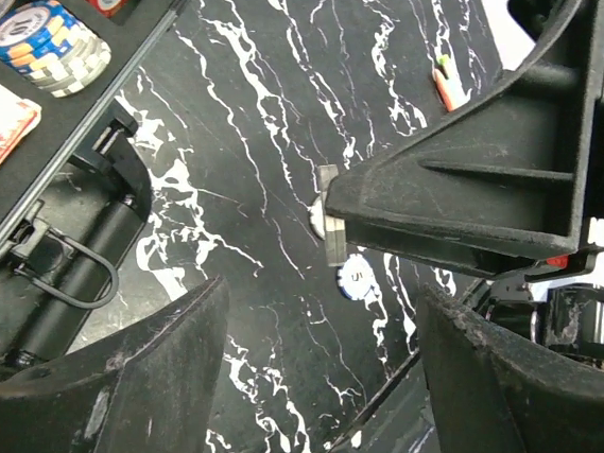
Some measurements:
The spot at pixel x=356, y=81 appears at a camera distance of 419 millimetres.
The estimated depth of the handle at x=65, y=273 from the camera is 238 millimetres.
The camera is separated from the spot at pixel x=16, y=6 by 214 millimetres.
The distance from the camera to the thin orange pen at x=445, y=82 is 499 millimetres.
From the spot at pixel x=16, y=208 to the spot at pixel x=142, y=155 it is 101 millimetres.
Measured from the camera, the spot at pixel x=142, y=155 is 293 millimetres away.
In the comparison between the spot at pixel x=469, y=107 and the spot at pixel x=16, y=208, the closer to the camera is the spot at pixel x=469, y=107.
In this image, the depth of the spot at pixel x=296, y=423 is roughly 344 millimetres.
